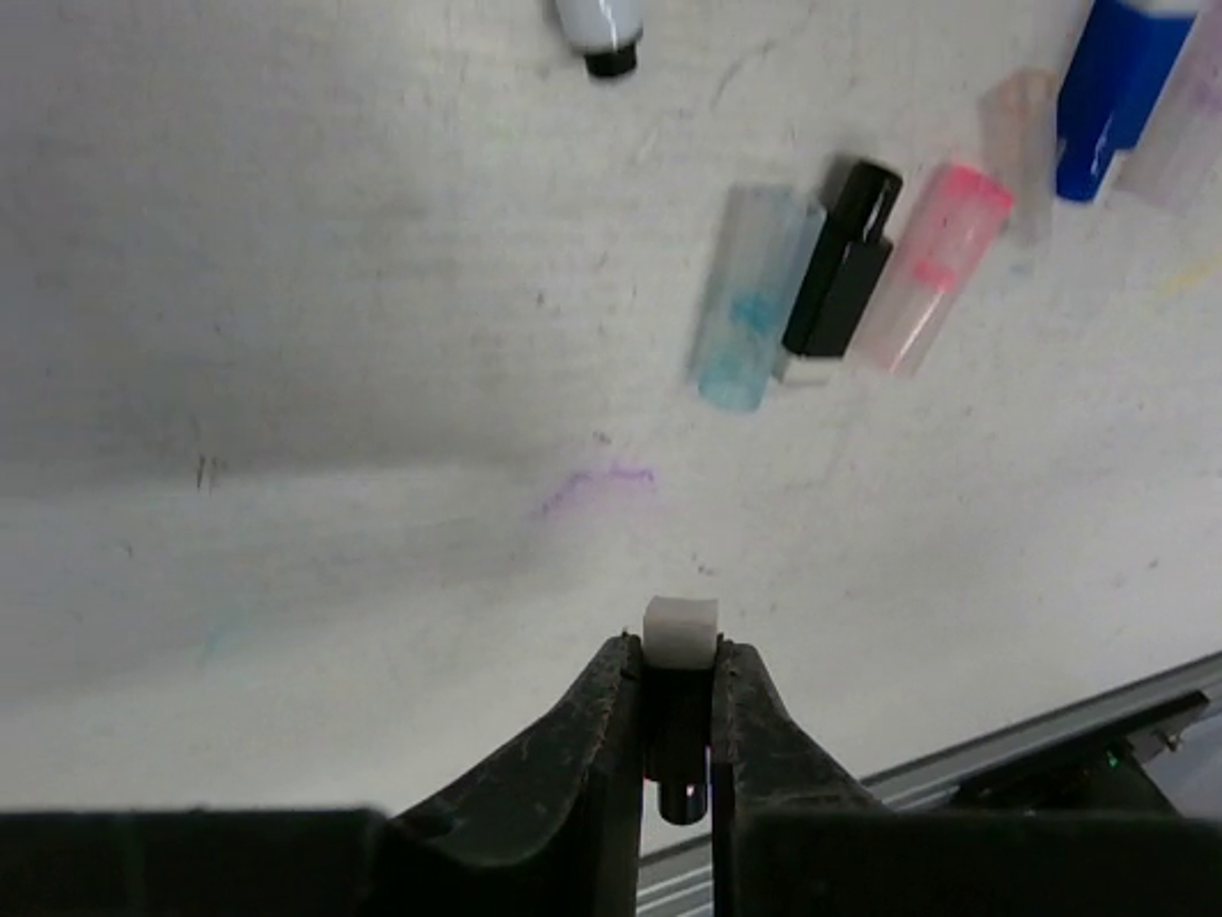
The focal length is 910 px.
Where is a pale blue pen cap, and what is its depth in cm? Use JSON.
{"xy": [772, 224], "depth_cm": 15.3}
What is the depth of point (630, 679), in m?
0.12
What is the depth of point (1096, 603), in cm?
35.8
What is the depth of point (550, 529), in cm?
18.3
